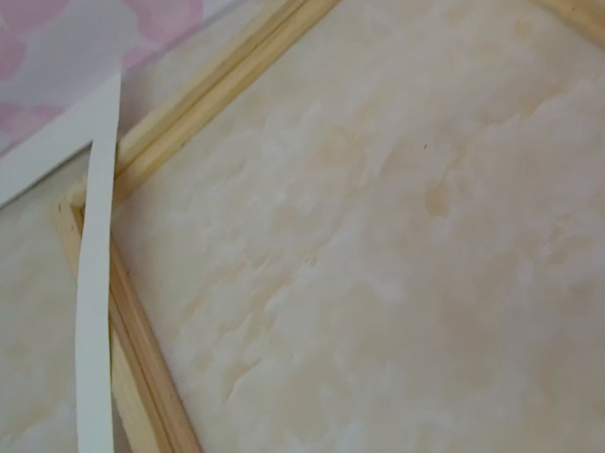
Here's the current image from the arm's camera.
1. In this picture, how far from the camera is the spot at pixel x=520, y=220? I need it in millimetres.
253 mm
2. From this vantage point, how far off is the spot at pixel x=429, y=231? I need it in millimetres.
280 mm
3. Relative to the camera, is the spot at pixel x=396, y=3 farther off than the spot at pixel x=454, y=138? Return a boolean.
true
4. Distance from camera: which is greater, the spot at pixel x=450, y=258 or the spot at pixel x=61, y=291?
the spot at pixel x=61, y=291
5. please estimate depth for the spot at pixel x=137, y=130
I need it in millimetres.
419 mm
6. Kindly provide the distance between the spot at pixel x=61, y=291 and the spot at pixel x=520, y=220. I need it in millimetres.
311 mm
